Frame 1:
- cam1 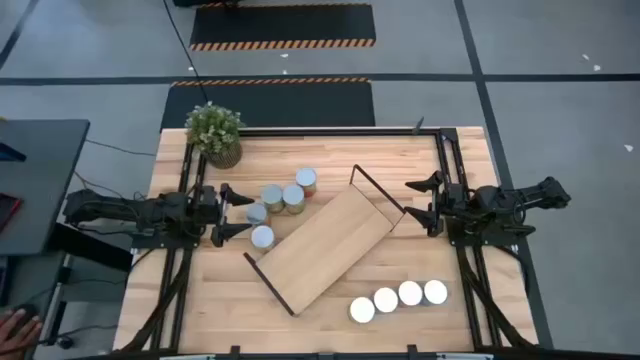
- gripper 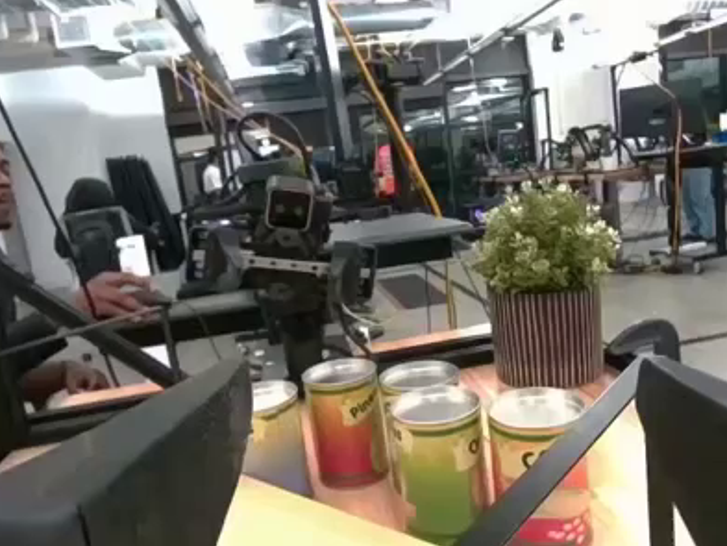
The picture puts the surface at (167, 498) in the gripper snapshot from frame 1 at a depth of 0.08 meters.
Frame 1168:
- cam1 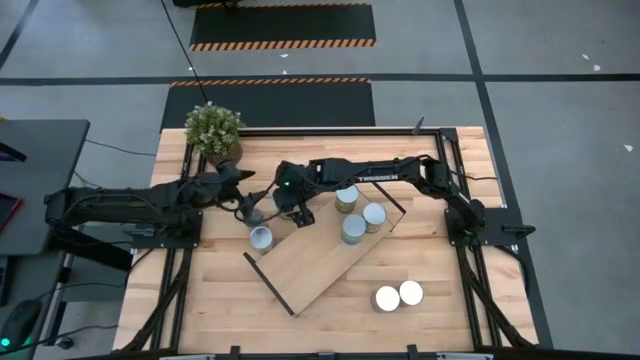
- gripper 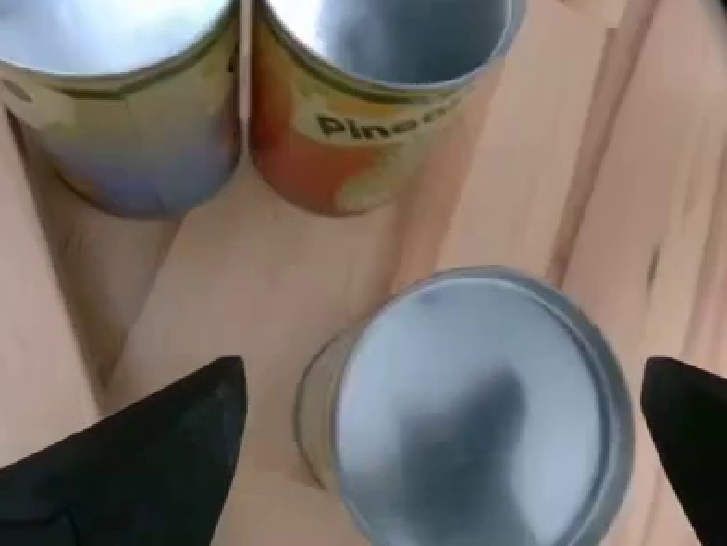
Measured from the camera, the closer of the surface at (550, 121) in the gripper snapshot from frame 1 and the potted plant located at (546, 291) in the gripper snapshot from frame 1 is the potted plant located at (546, 291) in the gripper snapshot from frame 1.
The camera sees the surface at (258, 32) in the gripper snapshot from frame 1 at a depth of 4.89 meters.
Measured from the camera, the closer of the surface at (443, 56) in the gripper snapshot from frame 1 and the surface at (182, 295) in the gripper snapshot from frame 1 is the surface at (182, 295) in the gripper snapshot from frame 1.
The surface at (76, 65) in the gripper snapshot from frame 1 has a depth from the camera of 4.82 meters.
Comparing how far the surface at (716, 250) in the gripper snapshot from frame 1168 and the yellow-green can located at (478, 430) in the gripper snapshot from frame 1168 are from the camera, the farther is the surface at (716, 250) in the gripper snapshot from frame 1168.
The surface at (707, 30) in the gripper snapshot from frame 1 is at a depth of 5.04 meters.
